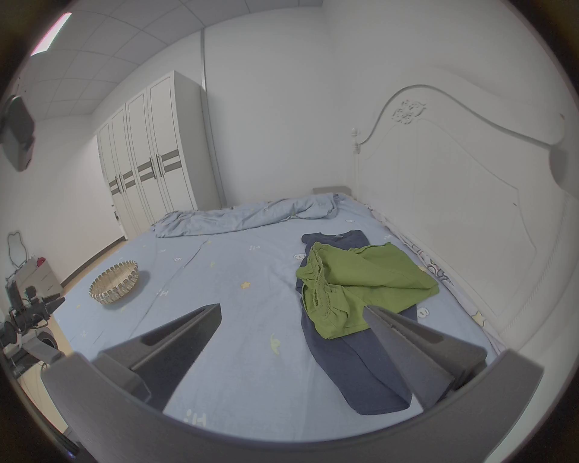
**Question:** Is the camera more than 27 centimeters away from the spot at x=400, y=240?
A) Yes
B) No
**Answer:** A) Yes

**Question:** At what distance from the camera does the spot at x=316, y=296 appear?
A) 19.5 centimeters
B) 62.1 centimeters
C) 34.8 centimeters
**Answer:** C) 34.8 centimeters

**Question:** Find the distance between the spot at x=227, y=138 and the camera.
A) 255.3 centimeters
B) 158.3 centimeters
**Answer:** B) 158.3 centimeters

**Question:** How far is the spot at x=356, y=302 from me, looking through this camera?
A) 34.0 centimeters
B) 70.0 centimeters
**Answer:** A) 34.0 centimeters

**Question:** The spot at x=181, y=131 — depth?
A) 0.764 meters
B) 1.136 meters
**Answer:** B) 1.136 meters

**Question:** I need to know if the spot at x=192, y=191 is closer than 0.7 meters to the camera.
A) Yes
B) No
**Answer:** B) No

